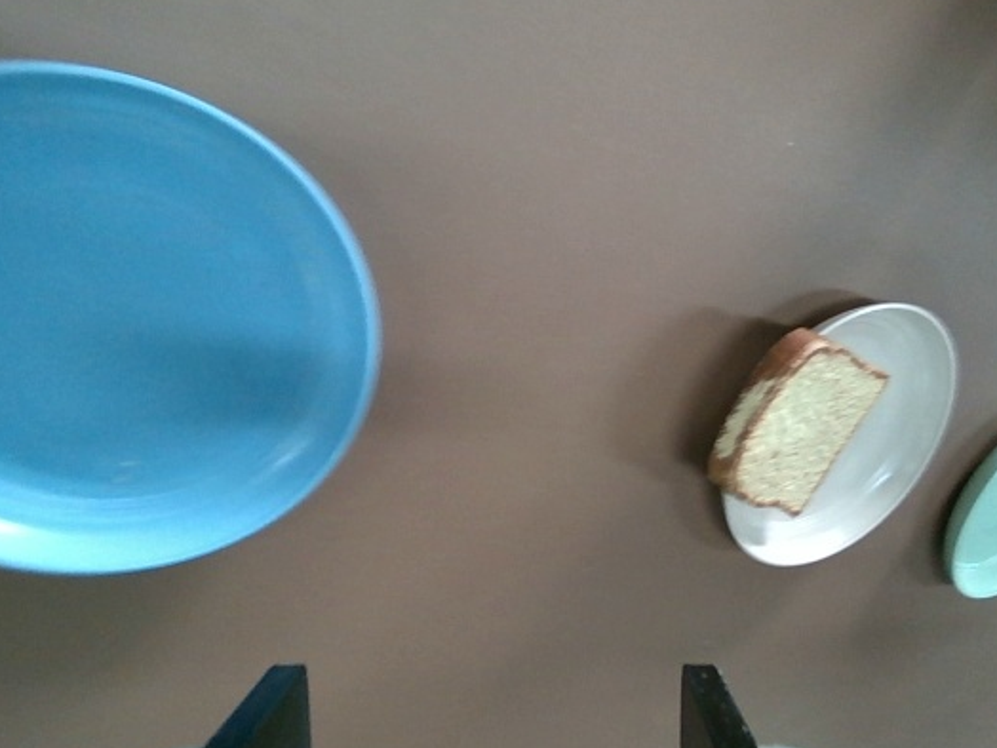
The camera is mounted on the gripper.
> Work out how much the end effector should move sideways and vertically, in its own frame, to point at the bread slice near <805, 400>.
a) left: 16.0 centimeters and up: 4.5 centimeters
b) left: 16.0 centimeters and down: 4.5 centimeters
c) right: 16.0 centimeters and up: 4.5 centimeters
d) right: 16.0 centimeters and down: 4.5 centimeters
c) right: 16.0 centimeters and up: 4.5 centimeters
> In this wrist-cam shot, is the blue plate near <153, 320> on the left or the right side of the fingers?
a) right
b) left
b) left
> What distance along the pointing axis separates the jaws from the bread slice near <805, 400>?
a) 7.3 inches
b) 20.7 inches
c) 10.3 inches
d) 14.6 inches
c) 10.3 inches
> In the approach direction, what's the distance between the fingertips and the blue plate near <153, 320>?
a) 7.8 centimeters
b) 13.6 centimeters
b) 13.6 centimeters
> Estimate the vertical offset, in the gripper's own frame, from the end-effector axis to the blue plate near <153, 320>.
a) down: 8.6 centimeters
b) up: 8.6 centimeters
b) up: 8.6 centimeters
